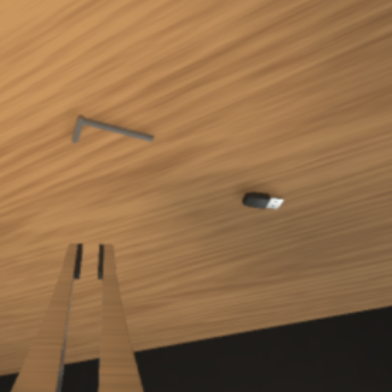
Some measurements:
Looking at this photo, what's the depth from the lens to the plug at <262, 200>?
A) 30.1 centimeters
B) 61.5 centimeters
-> A
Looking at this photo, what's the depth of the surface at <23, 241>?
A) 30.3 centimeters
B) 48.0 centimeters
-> A
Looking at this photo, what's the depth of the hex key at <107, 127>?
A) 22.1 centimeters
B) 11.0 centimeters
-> A
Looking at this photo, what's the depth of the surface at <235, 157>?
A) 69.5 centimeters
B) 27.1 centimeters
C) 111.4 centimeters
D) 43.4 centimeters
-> B
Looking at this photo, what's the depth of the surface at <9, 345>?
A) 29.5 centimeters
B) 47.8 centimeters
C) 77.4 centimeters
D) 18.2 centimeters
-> B
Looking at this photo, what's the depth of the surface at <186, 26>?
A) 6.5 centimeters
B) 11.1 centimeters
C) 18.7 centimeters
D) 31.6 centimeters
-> C
